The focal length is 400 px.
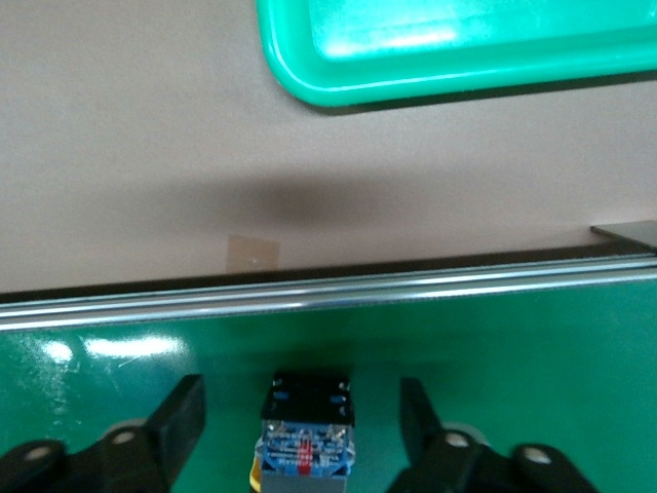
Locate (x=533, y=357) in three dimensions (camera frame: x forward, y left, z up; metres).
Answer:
(0.159, -0.081, -0.044)

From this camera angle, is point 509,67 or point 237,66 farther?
point 237,66

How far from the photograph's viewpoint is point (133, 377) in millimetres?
169

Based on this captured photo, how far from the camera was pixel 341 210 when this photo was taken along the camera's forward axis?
217mm

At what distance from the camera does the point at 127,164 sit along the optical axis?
0.214 metres

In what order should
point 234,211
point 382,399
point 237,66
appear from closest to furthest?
point 382,399 < point 237,66 < point 234,211

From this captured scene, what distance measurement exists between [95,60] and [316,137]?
4.65 inches

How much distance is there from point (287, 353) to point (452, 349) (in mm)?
66

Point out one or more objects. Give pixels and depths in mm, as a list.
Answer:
- belt button (306, 426): 155 mm

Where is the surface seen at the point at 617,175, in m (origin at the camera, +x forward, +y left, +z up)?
(0.207, -0.151, 0.038)

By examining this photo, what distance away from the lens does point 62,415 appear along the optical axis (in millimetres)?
175

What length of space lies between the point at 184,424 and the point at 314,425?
50 millimetres

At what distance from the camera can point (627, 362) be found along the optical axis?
0.159 metres

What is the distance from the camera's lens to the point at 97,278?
23.3cm

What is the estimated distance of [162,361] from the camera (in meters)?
0.166

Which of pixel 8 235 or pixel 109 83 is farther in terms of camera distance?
pixel 8 235

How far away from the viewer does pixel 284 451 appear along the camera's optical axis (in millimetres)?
155

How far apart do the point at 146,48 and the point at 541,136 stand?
205 millimetres
